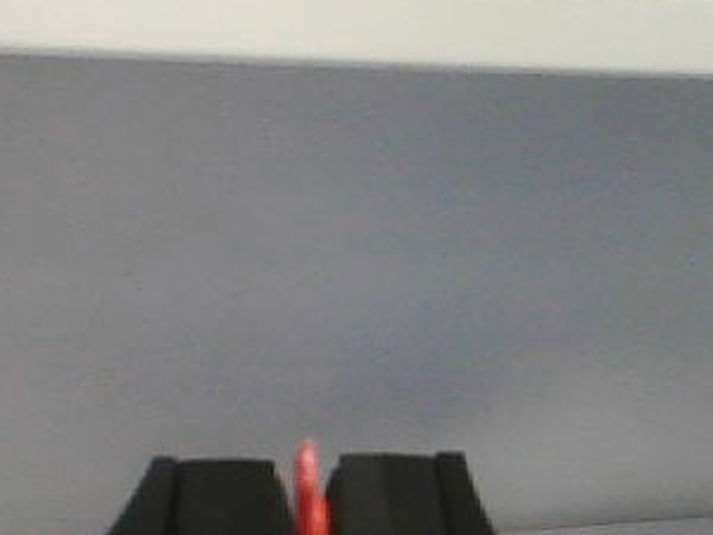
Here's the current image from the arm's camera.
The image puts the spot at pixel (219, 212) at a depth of 593 mm.
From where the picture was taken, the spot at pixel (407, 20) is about 237 mm away.
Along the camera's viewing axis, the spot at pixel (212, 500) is 106 mm out.
